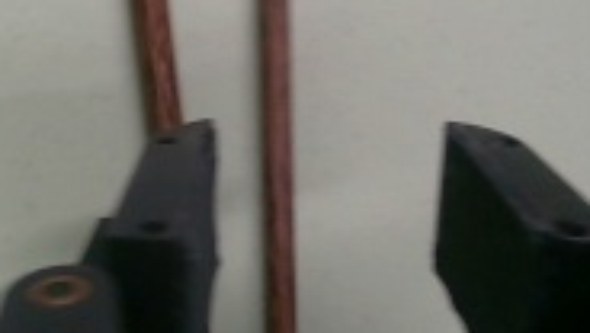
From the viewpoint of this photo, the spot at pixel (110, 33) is 12 centimeters away.
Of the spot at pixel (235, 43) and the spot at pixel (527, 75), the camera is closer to the spot at pixel (235, 43).
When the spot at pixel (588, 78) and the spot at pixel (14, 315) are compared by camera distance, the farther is the spot at pixel (588, 78).
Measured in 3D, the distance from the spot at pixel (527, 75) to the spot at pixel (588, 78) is 2 centimeters.
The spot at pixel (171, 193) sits 8 centimeters from the camera.
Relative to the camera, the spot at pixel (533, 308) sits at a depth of 7 centimeters.
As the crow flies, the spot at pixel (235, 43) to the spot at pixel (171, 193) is 6 centimeters.
